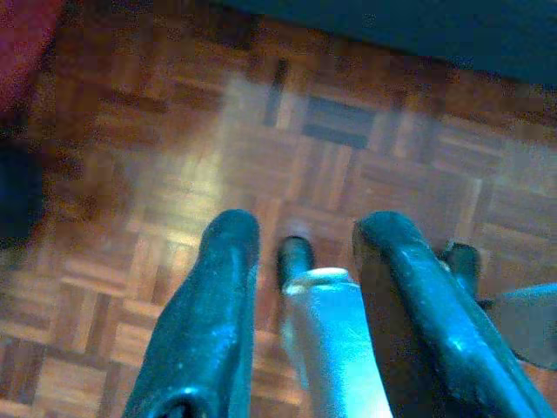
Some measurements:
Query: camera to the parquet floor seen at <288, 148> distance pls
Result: 65.8 cm.
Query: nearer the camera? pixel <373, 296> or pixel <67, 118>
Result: Pixel <373, 296>.
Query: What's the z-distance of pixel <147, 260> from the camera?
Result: 64.9 cm.
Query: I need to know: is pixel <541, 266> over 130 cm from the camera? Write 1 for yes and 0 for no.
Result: 0
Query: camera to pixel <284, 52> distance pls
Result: 65.1 cm.
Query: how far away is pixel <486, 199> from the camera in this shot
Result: 67.7 cm.
